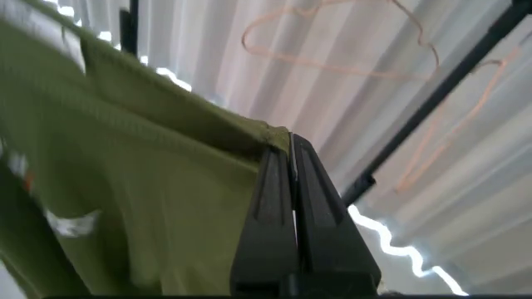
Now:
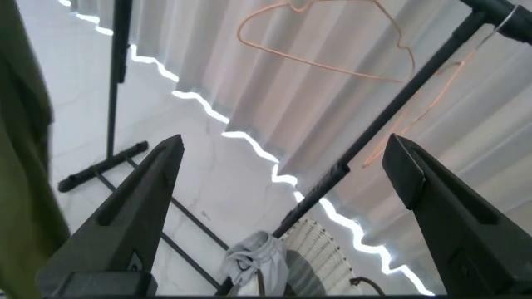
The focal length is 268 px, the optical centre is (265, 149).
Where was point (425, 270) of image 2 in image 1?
[461, 271]
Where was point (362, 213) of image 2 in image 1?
[388, 213]
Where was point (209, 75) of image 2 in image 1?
[221, 83]
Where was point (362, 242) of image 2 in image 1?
[391, 244]
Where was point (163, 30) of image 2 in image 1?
[172, 41]
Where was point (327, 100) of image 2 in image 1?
[344, 101]
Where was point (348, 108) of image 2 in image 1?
[367, 107]
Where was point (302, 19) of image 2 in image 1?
[311, 19]
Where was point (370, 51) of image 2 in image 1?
[386, 47]
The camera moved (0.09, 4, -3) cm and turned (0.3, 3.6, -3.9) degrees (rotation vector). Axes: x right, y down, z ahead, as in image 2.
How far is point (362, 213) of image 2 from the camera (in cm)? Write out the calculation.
Same point in image 1: (388, 213)
Lens distortion: small
Without the rotation = (388, 213) rotated by (-0.3, -3.6, 3.9) degrees = (364, 220)
Disparity in y = 220 - 213 = 7 px, too small to triangulate
Depth by eye ≈ 145.9 cm
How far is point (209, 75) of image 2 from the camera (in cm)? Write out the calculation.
Same point in image 1: (221, 83)
Lens distortion: small
Without the rotation = (221, 83) rotated by (-0.3, -3.6, 3.9) degrees = (208, 80)
Disparity in y = 80 - 75 = 5 px, too small to triangulate
Depth by eye ≈ 160.4 cm
